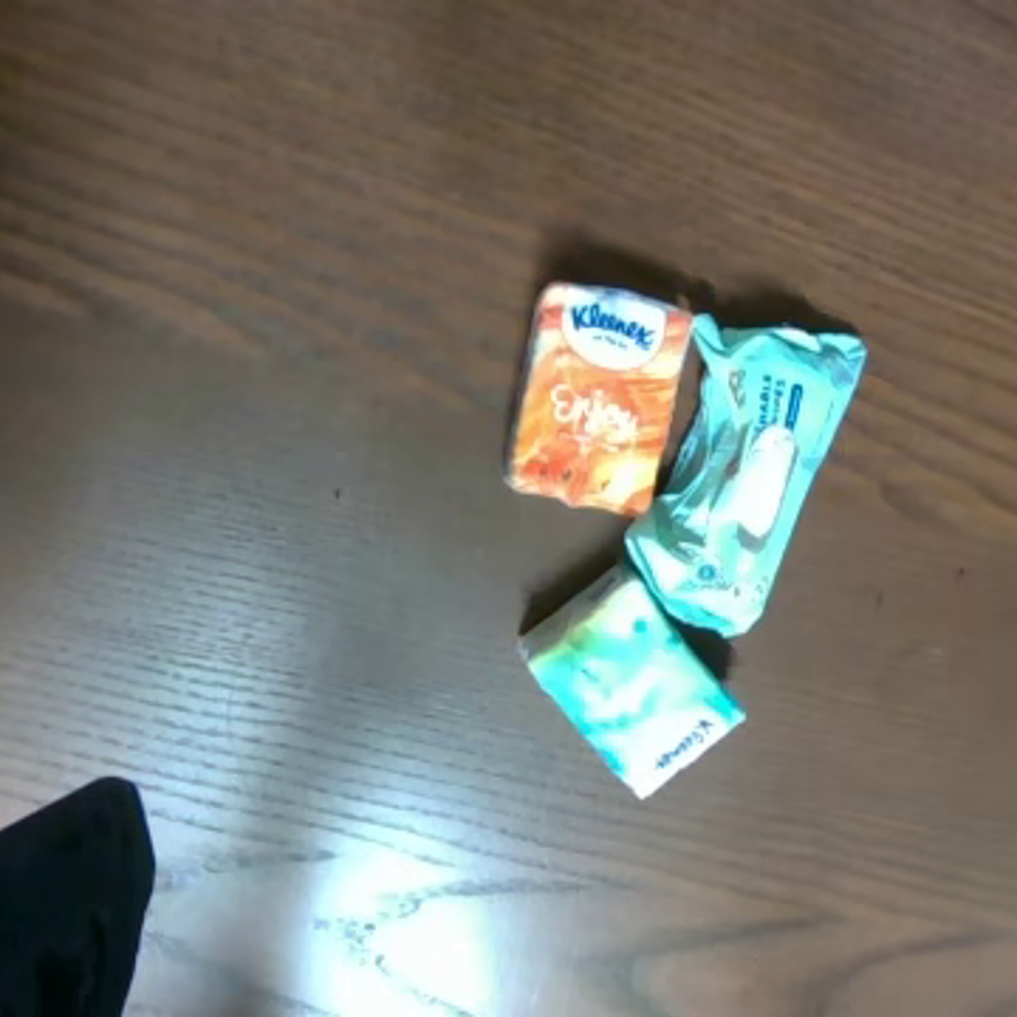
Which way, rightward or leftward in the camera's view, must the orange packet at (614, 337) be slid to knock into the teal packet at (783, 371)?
Rightward
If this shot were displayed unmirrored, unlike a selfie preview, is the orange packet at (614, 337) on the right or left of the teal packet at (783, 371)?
Left
